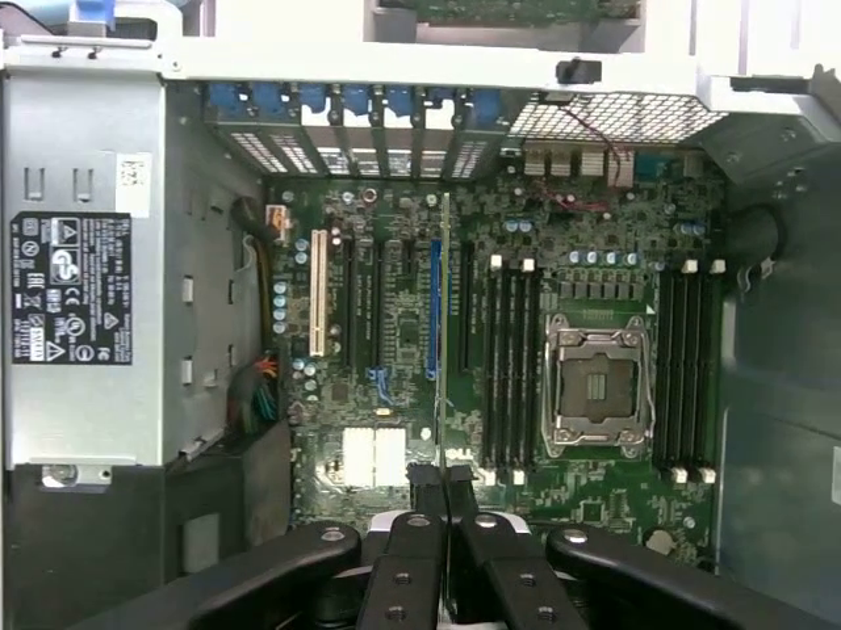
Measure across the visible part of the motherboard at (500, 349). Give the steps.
True size ~ 31.4 cm
Opposite edges: (277, 341), (715, 357)
Size in pixels = sqrt((715 - 277)**2 + (357 - 341)**2) = 438 px
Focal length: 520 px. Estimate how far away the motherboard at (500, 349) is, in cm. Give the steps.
Distance from the camera = focal length * true size / size in pixels = 520 * 31.4 / 438 = 37.3 cm
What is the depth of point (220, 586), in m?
0.080
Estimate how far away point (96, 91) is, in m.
0.212
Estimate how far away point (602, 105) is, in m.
0.269
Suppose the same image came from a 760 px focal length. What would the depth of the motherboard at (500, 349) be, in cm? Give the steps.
Distance from the camera = focal length * true size / size in pixels = 760 * 31.4 / 438 = 54.5 cm
